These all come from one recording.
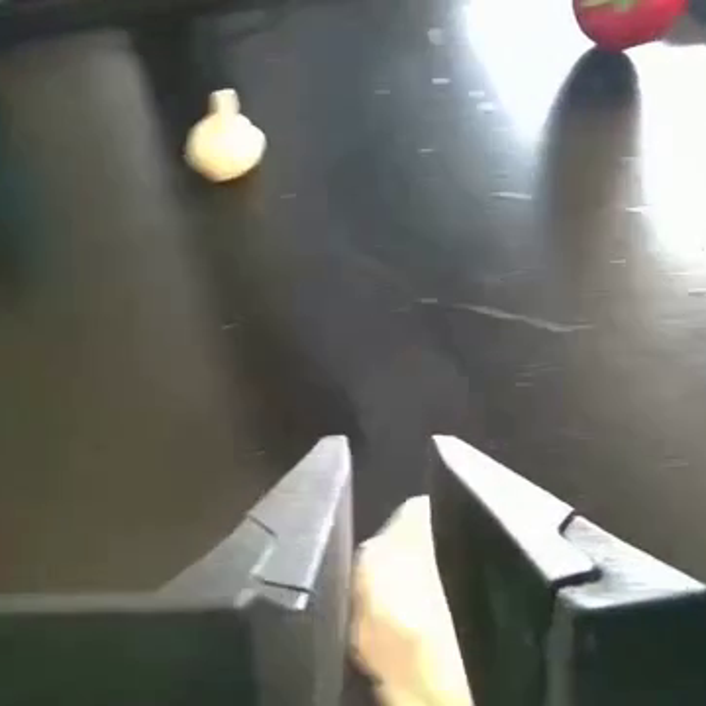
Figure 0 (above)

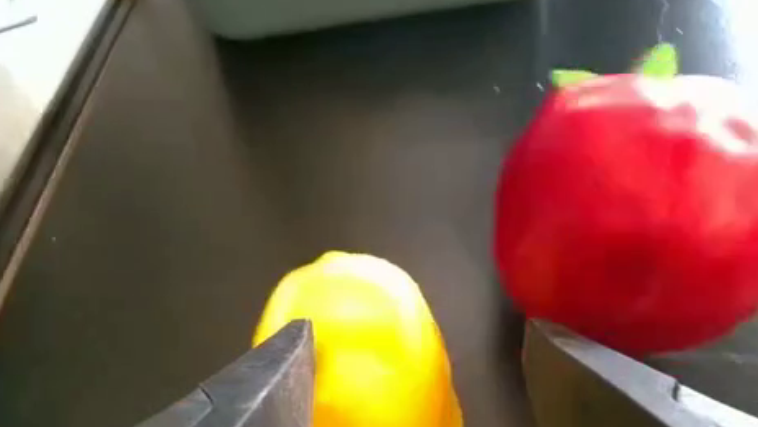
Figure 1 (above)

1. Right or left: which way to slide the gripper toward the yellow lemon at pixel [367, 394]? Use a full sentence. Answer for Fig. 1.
The lateral correction needed for the yellow lemon at pixel [367, 394] is to the left.
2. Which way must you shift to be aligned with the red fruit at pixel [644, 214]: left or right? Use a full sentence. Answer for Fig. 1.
To line up with the red fruit at pixel [644, 214], the gripper must shift right.
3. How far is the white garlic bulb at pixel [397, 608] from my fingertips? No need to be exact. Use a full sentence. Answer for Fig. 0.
Measured at the fingertips, my distance to the white garlic bulb at pixel [397, 608] is 58 mm.
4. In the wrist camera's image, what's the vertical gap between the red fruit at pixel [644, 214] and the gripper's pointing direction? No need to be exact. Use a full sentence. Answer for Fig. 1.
In the end effector frame, the vertical misalignment between the approach axis and the red fruit at pixel [644, 214] is 27 mm up.
